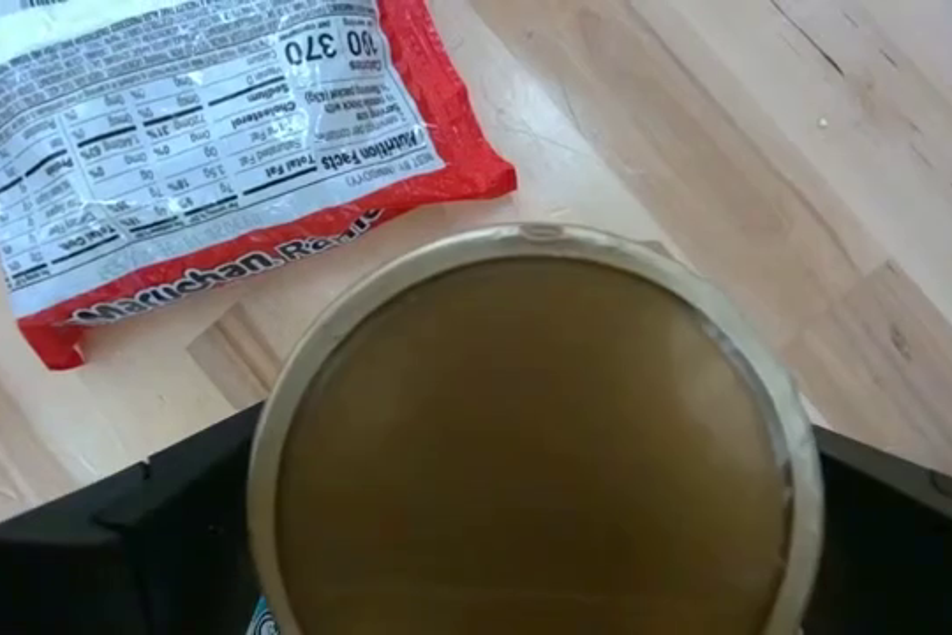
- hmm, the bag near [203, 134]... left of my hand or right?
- Left, judging by the image.
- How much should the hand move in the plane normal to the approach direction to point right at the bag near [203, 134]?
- You'd move 70 mm to the left and 50 mm up.
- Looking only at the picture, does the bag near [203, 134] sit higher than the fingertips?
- Yes.
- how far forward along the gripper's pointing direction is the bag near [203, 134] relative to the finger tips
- 41 mm in the pointing direction.
